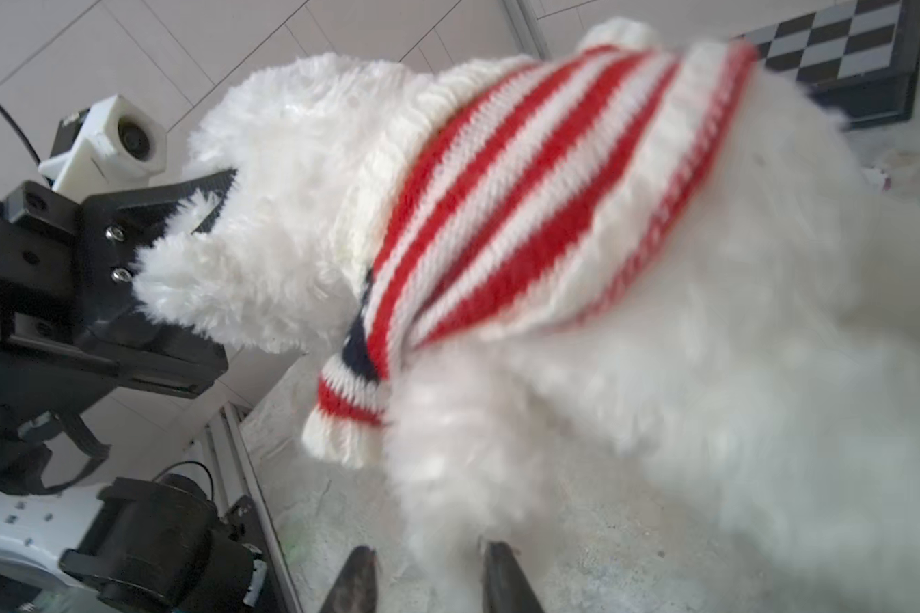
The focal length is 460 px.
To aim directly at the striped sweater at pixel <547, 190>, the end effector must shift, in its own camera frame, up.
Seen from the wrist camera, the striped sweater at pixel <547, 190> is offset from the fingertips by 1 in to the right.
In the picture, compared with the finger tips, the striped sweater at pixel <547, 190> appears higher.
